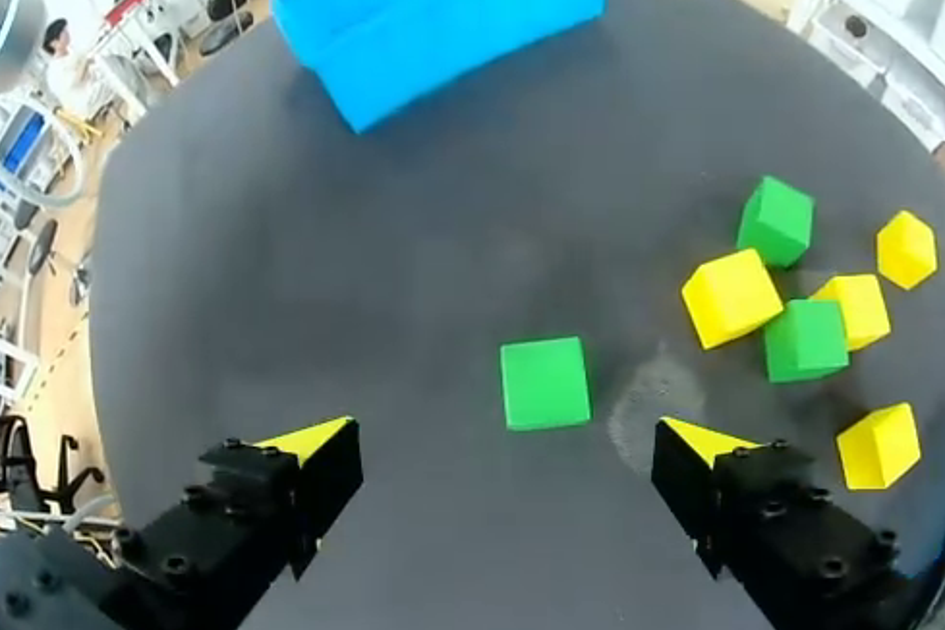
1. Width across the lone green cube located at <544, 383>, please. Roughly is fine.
about 3 cm
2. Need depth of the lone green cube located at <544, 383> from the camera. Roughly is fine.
about 13 cm
